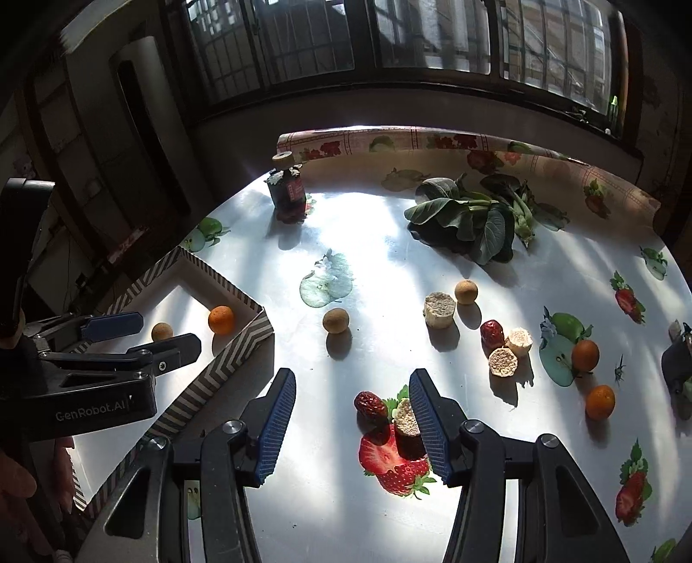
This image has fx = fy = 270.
Question: How far into the scene is the striped-rim box at (242,346), counting from the camera?
A) 73 cm
B) 41 cm
C) 129 cm
D) 23 cm
Answer: D)

Question: Need the closer of the brown round fruit at (161,331) and point (349,167) to the camera.
A) the brown round fruit at (161,331)
B) point (349,167)
Answer: A)

Question: Which is further into the scene, the dark bottle at (287,190) or the red date at (370,405)?
A) the red date
B) the dark bottle
Answer: B)

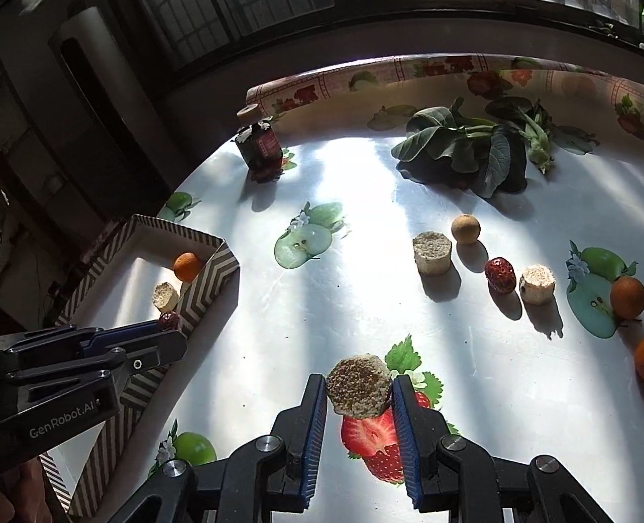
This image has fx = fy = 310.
Question: How far into the scene is the beige crumbly round cake at (358,385), counting from the camera?
A) 7 cm
B) 11 cm
Answer: B)

Question: Need the closer of point (256,237) and point (383,258) to the camera.
A) point (383,258)
B) point (256,237)
Answer: A)

Question: Which is further into the scene, point (430,446) or point (309,172)?
A) point (309,172)
B) point (430,446)
Answer: A)

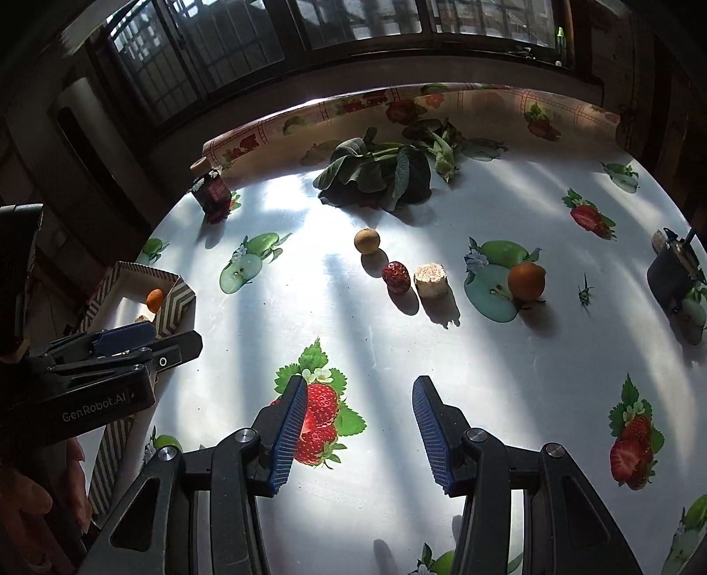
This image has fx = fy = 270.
Question: How far into the scene is point (294,92), counting from the camera?
A) 45 cm
B) 92 cm
Answer: B)

Question: Need the closer of the dull tan round fruit at (367,240) and point (311,378) to the camera.
A) point (311,378)
B) the dull tan round fruit at (367,240)
Answer: A)

Question: Which is further into the scene, point (444,226) or point (287,409)?
A) point (287,409)
B) point (444,226)
Answer: B)

